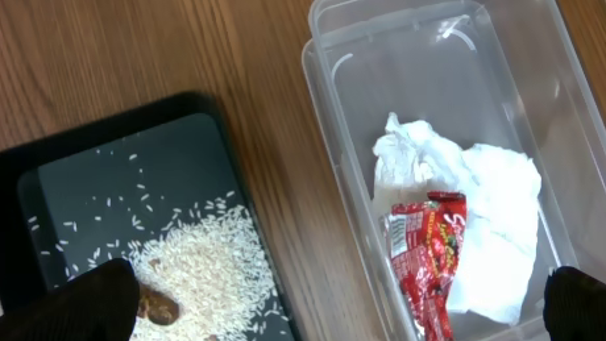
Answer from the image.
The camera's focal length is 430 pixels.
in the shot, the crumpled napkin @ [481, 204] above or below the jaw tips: above
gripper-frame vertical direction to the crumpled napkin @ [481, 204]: down
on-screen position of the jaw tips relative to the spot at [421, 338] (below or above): above
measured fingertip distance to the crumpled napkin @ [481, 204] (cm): 30
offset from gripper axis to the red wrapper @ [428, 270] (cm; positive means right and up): [7, -17]
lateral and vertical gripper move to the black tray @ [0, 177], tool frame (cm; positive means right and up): [-27, -11]
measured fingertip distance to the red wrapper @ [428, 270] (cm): 26
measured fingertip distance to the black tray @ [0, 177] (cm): 36
